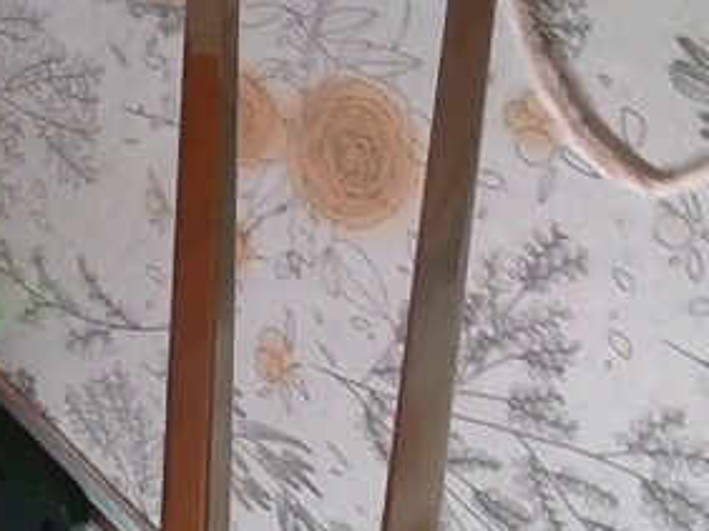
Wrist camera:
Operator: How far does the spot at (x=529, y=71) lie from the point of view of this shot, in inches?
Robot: 9.0in.
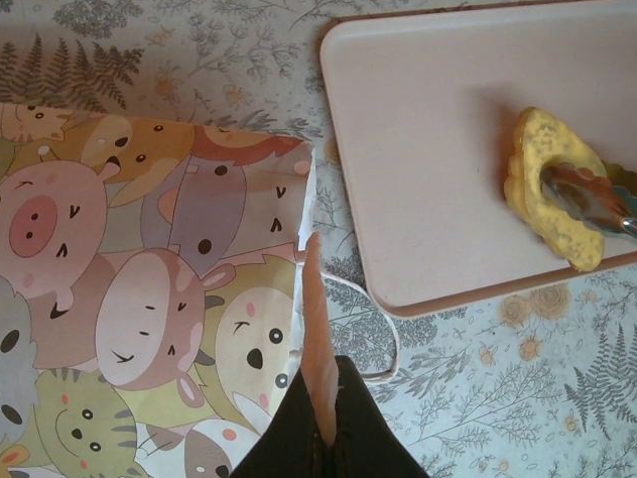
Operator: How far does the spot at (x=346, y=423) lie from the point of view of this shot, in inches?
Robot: 2.4in.
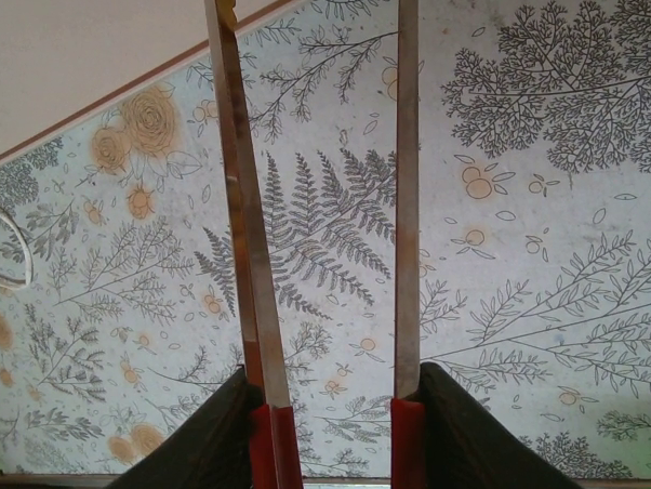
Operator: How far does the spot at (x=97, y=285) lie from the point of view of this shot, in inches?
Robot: 12.4in.
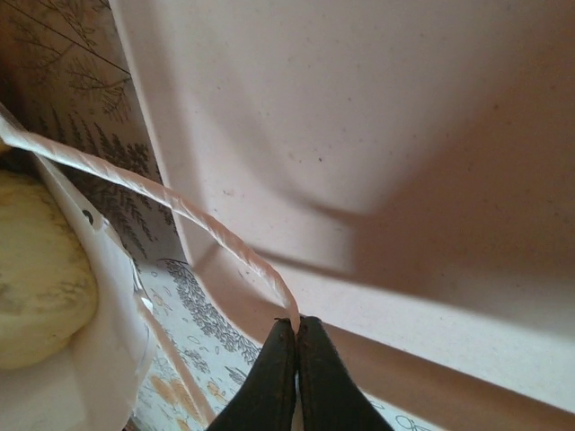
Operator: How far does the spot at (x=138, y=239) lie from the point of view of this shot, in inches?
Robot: 7.3in.
